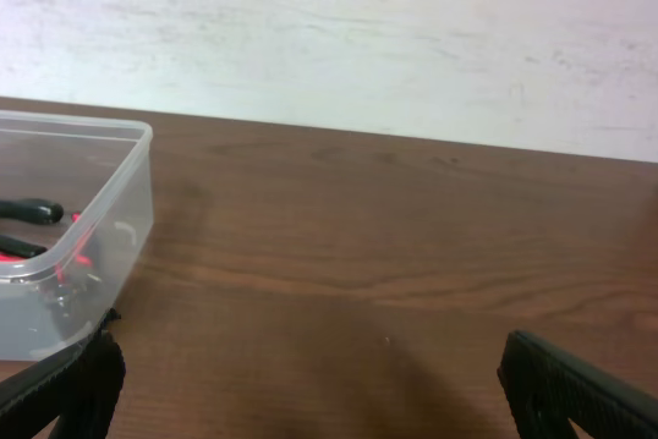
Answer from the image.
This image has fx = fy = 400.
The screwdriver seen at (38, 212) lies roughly 36.1 cm from the fingertips.
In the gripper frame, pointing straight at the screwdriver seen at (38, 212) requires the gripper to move down.
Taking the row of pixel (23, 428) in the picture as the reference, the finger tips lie above it.
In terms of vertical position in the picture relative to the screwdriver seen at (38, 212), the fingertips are further down.
